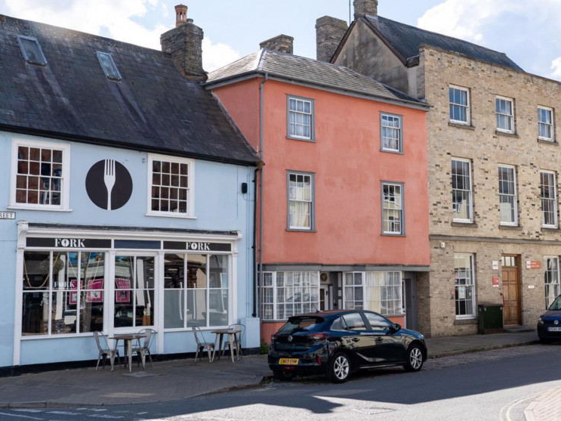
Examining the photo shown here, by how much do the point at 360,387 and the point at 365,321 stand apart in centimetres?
194

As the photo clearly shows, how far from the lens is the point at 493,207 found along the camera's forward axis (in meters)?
27.4

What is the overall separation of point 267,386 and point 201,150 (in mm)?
7393

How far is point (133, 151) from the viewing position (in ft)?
62.7

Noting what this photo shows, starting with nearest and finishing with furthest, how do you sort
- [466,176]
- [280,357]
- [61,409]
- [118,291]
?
[61,409], [280,357], [118,291], [466,176]

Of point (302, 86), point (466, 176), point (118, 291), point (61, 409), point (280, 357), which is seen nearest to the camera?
point (61, 409)

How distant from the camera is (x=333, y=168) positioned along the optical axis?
23233mm

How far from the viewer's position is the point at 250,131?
21.9 m

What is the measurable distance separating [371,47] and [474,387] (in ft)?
55.7

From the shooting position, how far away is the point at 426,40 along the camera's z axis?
3039cm

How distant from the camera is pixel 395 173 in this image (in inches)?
975

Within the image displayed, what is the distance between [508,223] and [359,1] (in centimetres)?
1023

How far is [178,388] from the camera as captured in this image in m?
14.7

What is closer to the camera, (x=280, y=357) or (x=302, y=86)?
(x=280, y=357)

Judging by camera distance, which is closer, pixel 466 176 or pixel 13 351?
pixel 13 351

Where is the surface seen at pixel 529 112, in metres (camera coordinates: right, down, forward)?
(9.59, -3.78, 29.36)

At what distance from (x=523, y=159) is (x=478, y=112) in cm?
288

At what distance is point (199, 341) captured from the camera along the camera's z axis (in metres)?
19.7

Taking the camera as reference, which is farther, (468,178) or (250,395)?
(468,178)

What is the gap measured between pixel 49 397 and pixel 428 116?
16634mm

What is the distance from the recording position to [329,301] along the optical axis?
23562 millimetres

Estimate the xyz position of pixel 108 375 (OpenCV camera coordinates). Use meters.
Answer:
(-3.74, 3.58, 16.67)

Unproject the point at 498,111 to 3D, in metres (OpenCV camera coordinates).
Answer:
(8.15, -3.69, 28.49)
